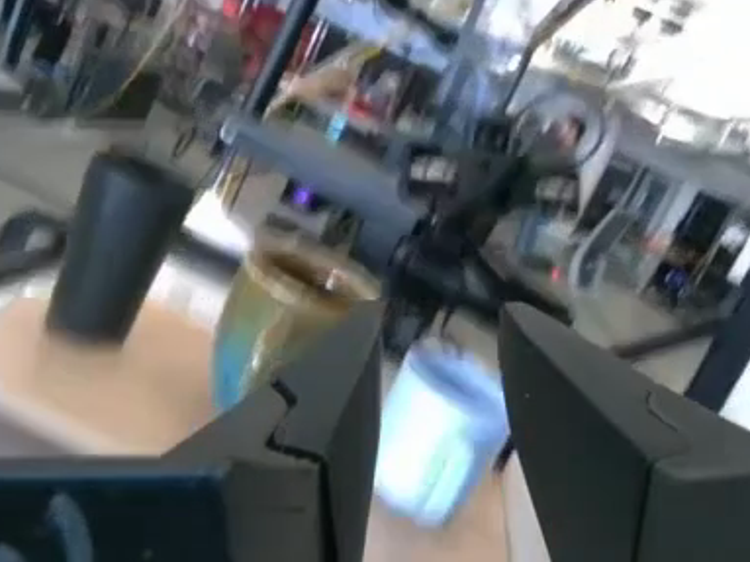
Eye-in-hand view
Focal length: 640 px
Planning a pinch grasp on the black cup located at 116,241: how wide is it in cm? 7.0 centimetres
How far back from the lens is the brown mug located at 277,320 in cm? 40.5 centimetres
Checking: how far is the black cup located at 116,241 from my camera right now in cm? 46.1 centimetres
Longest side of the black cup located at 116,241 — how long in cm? 14.2 centimetres
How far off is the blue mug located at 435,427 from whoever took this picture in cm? 39.8 centimetres
